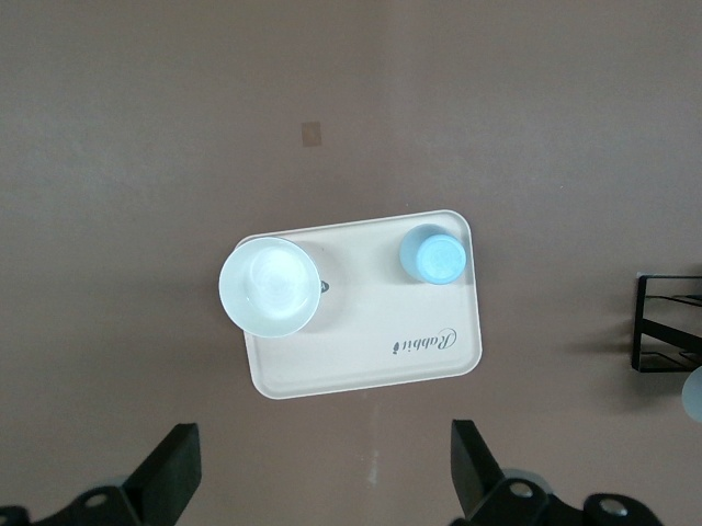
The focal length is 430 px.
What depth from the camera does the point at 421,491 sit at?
0.590m

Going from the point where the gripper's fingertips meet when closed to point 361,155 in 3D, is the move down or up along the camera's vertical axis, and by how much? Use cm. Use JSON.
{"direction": "up", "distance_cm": 20.4}

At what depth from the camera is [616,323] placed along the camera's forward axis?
0.564 metres

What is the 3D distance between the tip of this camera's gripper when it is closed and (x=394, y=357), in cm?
40.9

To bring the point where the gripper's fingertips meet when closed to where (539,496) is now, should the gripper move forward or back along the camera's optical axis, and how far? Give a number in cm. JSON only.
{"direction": "back", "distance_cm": 6.3}

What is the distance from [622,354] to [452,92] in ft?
1.360

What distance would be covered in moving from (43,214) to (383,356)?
1.565 feet

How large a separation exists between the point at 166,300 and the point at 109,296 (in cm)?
7.5

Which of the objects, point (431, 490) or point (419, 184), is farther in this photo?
point (431, 490)

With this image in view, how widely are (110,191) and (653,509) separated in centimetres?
85.6

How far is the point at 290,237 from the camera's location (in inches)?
21.50

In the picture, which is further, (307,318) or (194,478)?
(307,318)

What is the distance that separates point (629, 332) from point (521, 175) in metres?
0.258

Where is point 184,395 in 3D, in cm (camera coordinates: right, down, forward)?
(-22.9, 17.2, 57.1)

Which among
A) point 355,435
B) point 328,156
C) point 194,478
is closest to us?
point 194,478

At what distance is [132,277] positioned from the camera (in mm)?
552

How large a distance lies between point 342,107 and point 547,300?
1.196ft

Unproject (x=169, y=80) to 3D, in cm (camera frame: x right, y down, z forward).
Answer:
(-22.9, -23.2, 52.2)

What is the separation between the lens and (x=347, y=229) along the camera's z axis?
1.788 ft

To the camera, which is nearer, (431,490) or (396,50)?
(396,50)

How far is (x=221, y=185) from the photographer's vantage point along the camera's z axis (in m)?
0.539

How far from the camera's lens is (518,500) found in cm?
10.0

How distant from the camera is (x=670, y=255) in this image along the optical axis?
21.78 inches

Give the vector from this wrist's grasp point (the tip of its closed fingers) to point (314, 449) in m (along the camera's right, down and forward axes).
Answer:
(-0.045, 0.188, 0.418)

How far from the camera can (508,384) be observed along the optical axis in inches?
22.55

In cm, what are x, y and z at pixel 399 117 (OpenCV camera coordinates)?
(5.7, -18.7, 53.0)

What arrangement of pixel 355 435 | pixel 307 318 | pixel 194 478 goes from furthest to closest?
pixel 355 435
pixel 307 318
pixel 194 478
